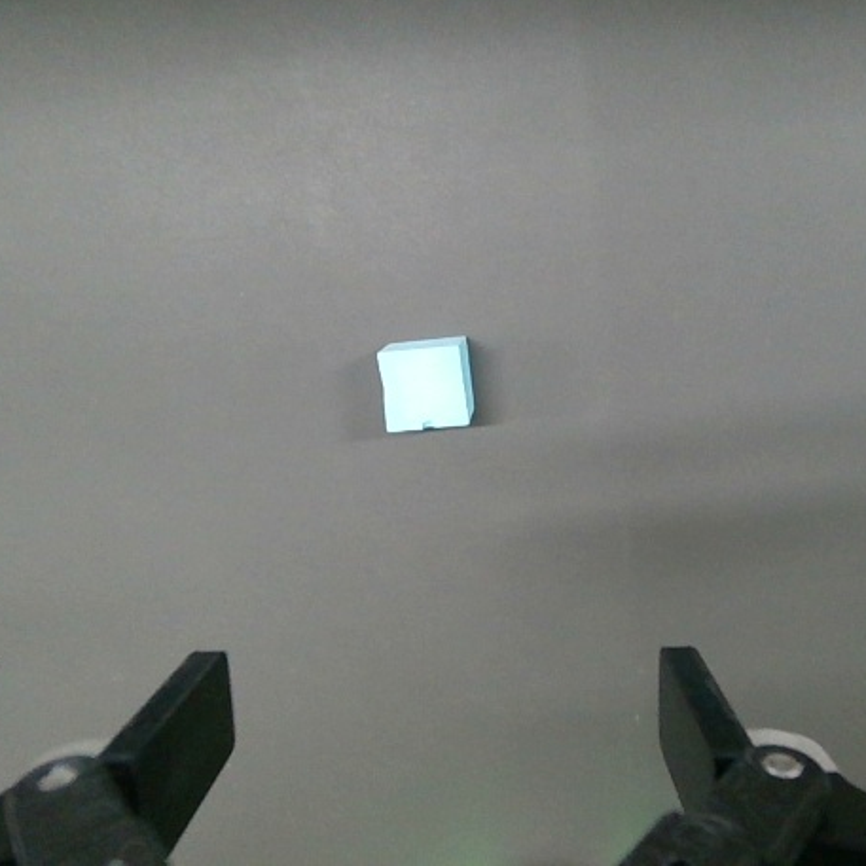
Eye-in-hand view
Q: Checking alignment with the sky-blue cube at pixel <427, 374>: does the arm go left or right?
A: left
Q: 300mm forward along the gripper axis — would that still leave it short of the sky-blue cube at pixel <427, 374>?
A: Yes.
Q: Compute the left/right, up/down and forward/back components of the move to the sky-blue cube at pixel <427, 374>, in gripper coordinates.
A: 39mm to the left, 62mm up and 372mm forward.
